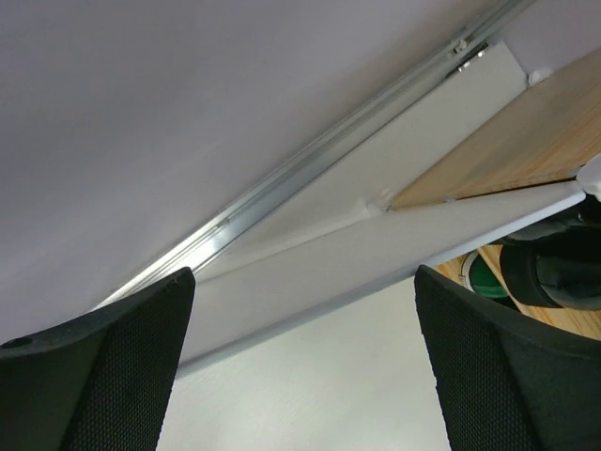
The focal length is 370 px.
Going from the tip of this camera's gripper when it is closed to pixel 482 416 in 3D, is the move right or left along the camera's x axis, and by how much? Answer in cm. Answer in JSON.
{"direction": "right", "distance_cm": 4.6}

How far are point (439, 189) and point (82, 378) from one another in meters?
0.346

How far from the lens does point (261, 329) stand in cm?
14.3

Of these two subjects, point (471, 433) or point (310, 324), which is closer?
point (471, 433)

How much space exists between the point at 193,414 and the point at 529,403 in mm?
449

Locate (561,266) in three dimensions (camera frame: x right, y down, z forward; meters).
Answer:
(0.203, 0.031, 0.289)

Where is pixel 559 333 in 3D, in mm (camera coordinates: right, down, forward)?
(56, 23, 80)

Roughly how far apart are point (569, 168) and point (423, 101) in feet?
1.101

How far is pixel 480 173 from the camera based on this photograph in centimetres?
31.7

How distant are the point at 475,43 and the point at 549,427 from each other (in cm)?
58.1

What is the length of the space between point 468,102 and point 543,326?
50.9 cm

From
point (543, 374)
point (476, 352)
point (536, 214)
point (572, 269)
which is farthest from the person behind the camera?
point (572, 269)

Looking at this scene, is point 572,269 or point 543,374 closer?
point 543,374

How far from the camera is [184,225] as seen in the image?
45.2 centimetres

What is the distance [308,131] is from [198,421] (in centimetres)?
38.3

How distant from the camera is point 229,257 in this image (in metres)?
0.449

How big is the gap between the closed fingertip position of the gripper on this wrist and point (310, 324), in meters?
0.333

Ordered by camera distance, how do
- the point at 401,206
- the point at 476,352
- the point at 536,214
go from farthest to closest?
1. the point at 401,206
2. the point at 536,214
3. the point at 476,352

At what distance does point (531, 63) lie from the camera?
0.526 meters

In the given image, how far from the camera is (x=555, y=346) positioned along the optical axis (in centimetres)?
7.0

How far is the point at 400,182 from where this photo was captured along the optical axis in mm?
493

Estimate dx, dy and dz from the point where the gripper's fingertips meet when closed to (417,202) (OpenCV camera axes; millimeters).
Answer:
(120, -45, 240)

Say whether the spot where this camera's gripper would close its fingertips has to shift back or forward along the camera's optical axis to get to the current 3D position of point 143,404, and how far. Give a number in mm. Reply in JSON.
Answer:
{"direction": "back", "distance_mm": 47}

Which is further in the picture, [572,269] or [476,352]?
[572,269]

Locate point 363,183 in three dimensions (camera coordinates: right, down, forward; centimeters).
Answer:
(7.6, -5.7, 48.4)

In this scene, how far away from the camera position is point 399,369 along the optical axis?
0.485 meters

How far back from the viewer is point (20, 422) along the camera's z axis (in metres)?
0.062
